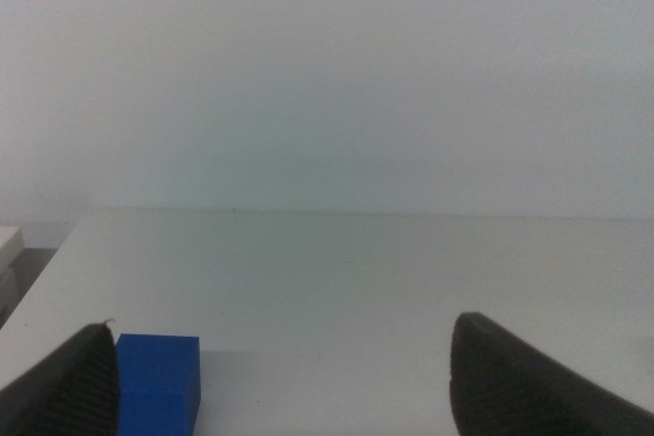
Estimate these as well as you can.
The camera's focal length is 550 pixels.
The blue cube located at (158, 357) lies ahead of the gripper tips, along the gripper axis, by 0.176 m.
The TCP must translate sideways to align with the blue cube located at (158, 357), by 0.068 m to the left.
